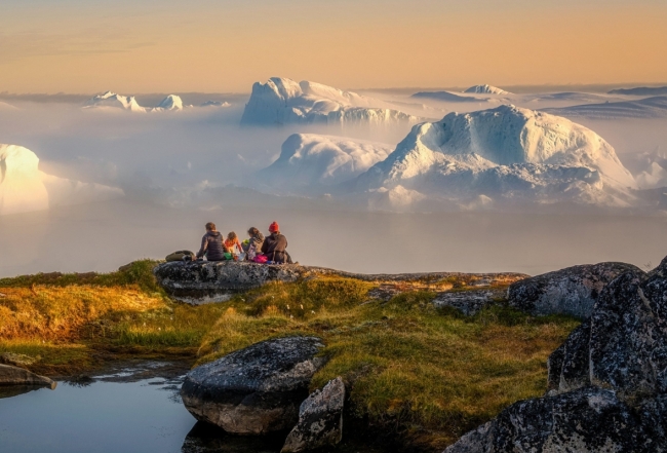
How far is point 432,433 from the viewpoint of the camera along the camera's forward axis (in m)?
16.8

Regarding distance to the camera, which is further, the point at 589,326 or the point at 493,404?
the point at 493,404

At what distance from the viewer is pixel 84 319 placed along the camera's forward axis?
30.0 meters

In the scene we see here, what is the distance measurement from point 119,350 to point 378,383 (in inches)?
487

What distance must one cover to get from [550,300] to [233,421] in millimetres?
13457

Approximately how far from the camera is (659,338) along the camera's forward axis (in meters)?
12.5

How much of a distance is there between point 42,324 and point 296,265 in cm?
1367

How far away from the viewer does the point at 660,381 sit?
12.3 metres

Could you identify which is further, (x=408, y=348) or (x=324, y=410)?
(x=408, y=348)

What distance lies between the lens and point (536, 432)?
1248cm

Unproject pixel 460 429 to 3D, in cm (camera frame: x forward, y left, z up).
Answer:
(1673, -276, -443)

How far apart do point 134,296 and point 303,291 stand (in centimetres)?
766

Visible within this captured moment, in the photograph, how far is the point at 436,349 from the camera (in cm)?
2203

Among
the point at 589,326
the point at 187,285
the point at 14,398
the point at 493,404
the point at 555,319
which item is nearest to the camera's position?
the point at 589,326

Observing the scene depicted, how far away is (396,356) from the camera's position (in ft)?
69.1

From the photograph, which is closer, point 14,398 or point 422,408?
point 422,408

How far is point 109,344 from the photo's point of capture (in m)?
28.0

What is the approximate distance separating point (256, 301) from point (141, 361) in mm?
7694

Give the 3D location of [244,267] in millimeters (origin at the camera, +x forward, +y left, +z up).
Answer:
(37000, 4278, -1978)

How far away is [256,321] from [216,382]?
23.7 feet

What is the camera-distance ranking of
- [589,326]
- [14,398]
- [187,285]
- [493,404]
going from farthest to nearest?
1. [187,285]
2. [14,398]
3. [493,404]
4. [589,326]

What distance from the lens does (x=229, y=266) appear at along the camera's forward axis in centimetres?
3691

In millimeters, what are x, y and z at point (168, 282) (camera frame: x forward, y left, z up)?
(36438, 7818, -2679)
